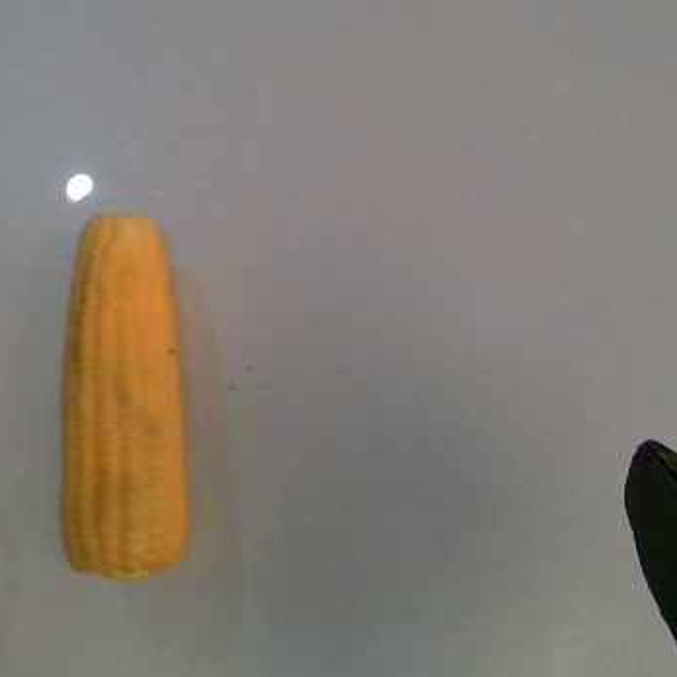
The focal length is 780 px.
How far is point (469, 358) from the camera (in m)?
0.343
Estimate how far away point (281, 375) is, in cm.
35.0
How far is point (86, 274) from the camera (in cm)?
33.1
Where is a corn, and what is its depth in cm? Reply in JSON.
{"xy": [125, 395], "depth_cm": 30.5}
